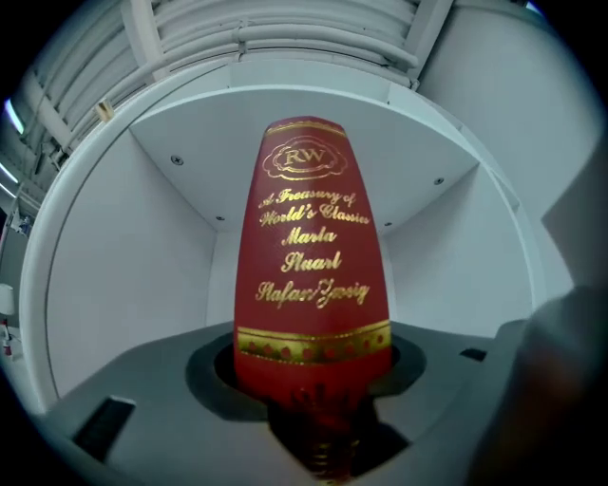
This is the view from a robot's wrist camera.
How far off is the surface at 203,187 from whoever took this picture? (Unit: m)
0.149m

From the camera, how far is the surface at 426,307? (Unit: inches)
7.6in

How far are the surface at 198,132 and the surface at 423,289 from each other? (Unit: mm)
369mm

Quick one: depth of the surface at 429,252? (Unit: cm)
19.8cm

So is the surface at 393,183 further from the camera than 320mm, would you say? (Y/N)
N

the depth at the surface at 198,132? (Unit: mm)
86mm

